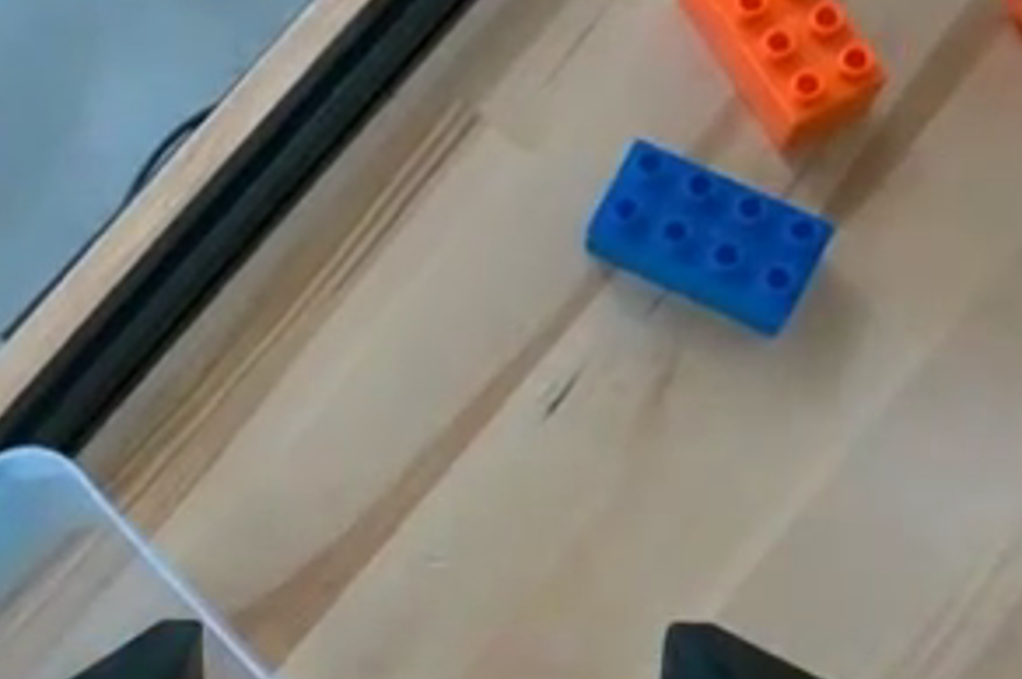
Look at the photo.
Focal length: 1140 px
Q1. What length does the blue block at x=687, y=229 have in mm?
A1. about 63 mm

